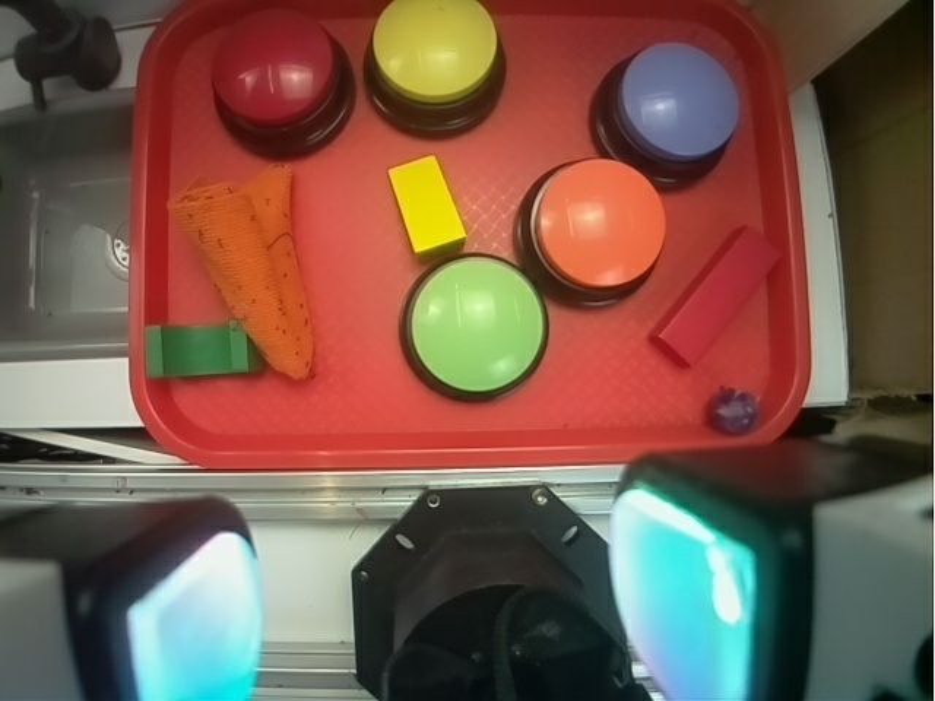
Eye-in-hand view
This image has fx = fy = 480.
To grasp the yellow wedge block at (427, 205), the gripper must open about three centimetres.
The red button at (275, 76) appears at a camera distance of twenty-six centimetres.
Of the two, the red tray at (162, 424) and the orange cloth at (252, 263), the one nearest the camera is the orange cloth.
